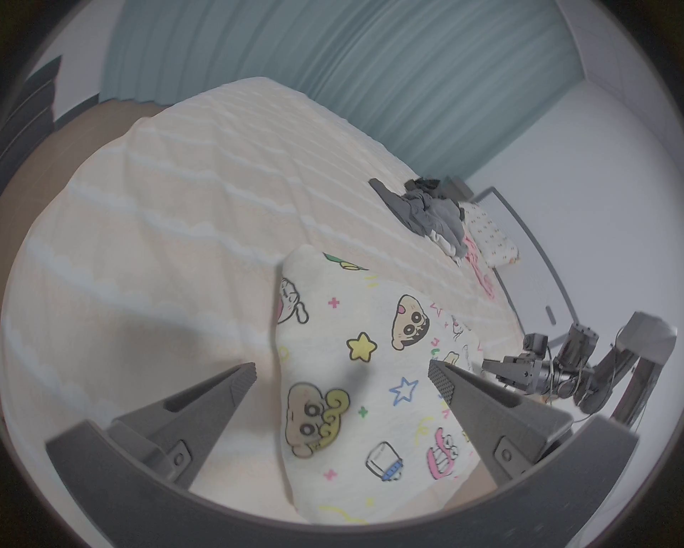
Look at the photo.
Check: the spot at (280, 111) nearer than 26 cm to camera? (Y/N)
N.
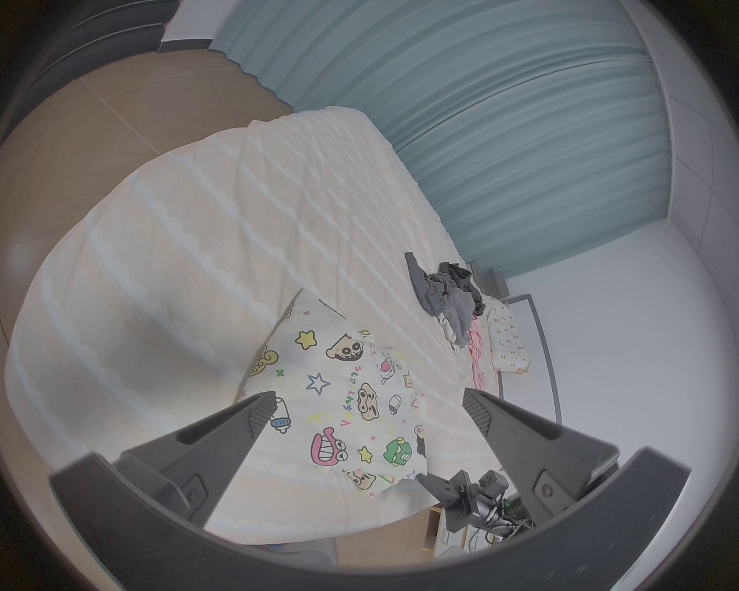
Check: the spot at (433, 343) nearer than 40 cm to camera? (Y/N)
N.
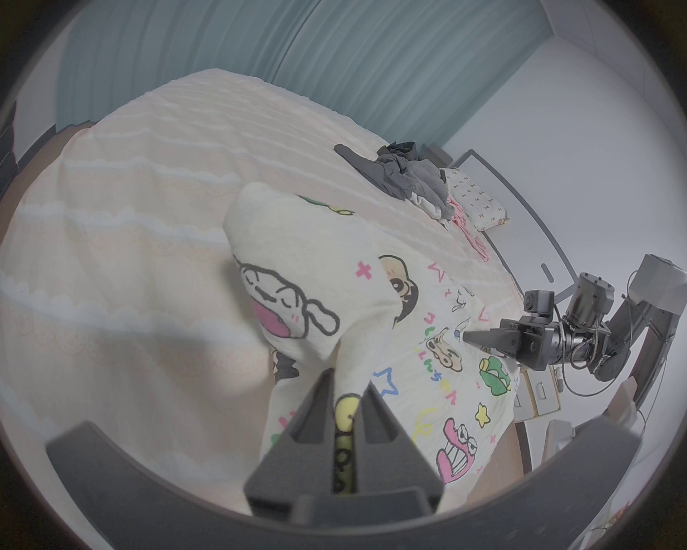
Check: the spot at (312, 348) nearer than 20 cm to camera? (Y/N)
Y.
